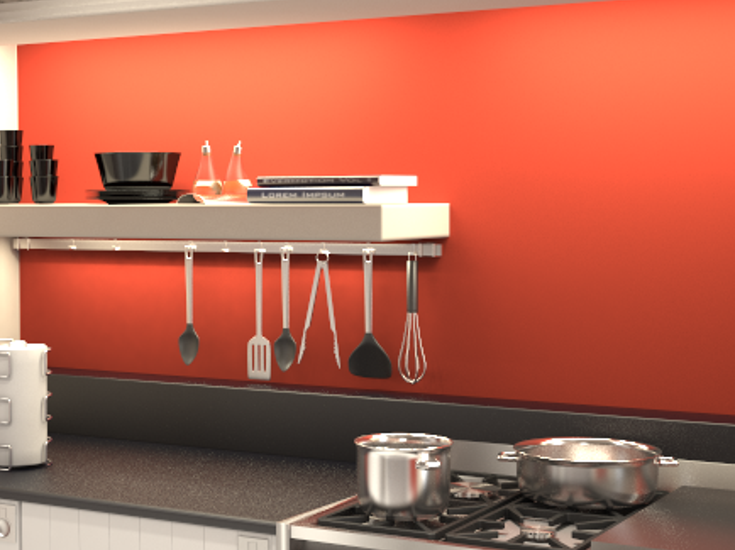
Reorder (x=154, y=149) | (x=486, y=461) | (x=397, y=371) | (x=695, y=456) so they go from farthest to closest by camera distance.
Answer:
(x=154, y=149)
(x=397, y=371)
(x=486, y=461)
(x=695, y=456)

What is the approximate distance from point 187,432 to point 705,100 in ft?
5.09

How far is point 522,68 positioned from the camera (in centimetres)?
362

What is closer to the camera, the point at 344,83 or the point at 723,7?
the point at 723,7

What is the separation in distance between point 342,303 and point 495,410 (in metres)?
0.54

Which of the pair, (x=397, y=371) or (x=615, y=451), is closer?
(x=615, y=451)

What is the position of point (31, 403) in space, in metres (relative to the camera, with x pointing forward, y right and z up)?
(3.56, -0.81, -0.31)

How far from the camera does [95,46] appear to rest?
4.19 meters

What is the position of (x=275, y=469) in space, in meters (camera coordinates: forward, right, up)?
(3.60, -0.22, -0.47)

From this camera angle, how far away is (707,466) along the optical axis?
10.9ft

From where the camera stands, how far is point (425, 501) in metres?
3.02

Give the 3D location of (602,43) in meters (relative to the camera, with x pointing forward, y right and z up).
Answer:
(3.53, 0.54, 0.54)

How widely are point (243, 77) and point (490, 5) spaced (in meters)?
0.97

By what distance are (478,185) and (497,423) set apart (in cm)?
58

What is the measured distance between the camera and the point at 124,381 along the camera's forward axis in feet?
13.2

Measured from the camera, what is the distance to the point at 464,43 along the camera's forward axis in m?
3.68

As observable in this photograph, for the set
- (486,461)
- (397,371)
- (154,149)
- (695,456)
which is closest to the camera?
(695,456)

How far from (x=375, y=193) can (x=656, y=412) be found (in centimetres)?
81

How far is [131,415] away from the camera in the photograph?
158 inches

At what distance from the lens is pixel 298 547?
9.95 ft

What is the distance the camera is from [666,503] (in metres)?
3.13

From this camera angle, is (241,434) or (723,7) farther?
(241,434)

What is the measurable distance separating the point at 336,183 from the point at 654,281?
76 centimetres
